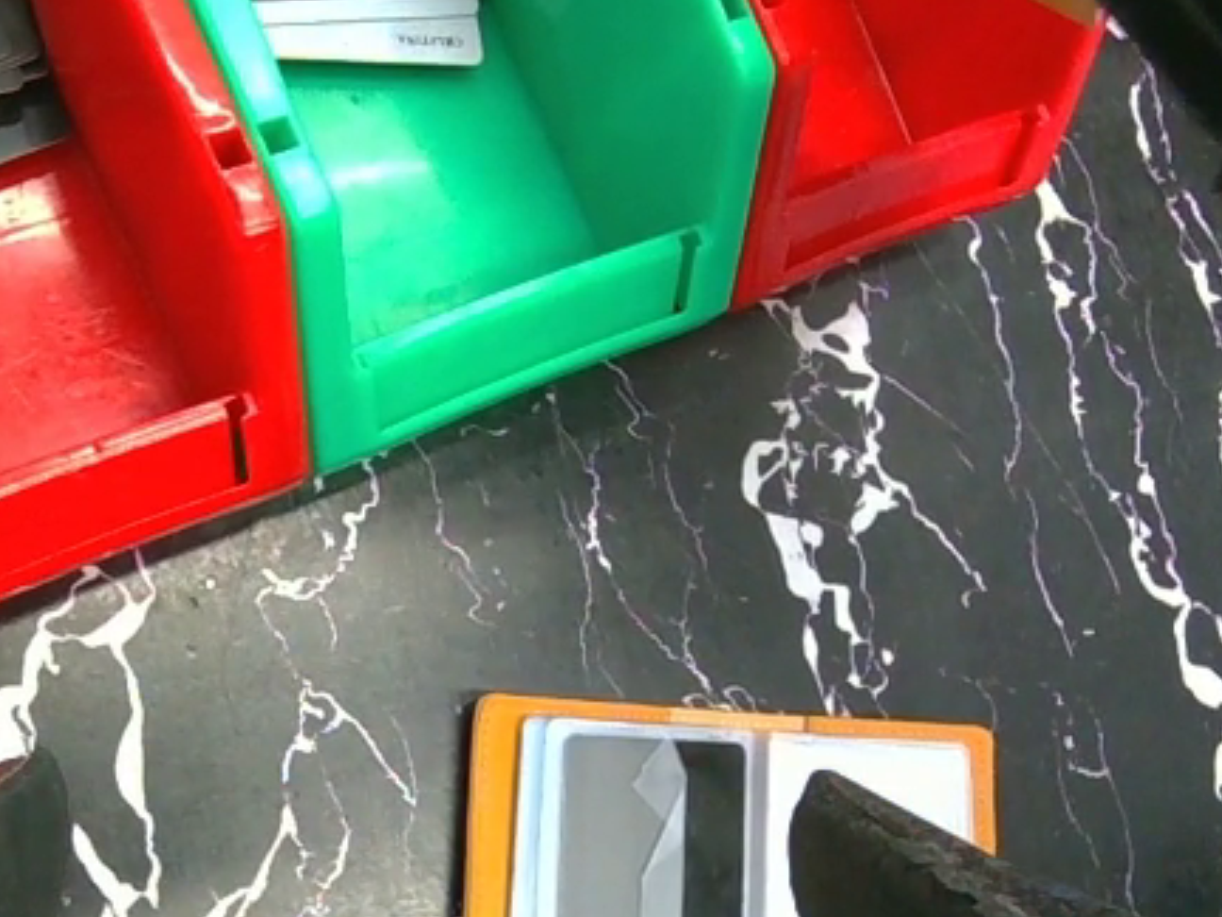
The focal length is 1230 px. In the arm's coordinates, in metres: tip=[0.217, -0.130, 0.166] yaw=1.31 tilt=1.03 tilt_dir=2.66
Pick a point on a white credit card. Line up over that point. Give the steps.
White credit card: at (422, 38)
Spot straight below the gripper: (208, 785)
Gap right in the picture: about 0.047 m
Gap up in the picture: about 0.192 m
Picture right, in the arm's axes = (cos(yaw), sin(yaw)) = (cos(1.31), sin(1.31)) = (0.258, 0.966)
Picture up, in the arm's axes = (-sin(yaw), cos(yaw)) = (-0.966, 0.258)
Move = gap right * picture right + gap up * picture up = 0.047 * (0.258, 0.966) + 0.192 * (-0.966, 0.258) = (-0.173, 0.095) m
Target = tip + move = (0.217, -0.130) + (-0.173, 0.095) = (0.044, -0.035) m
Length of the move = sqrt((-0.173)^2 + 0.095^2) = 0.197 m
Lined up before the move (within 0.02 m)? 0.197 >= 0.02, so no
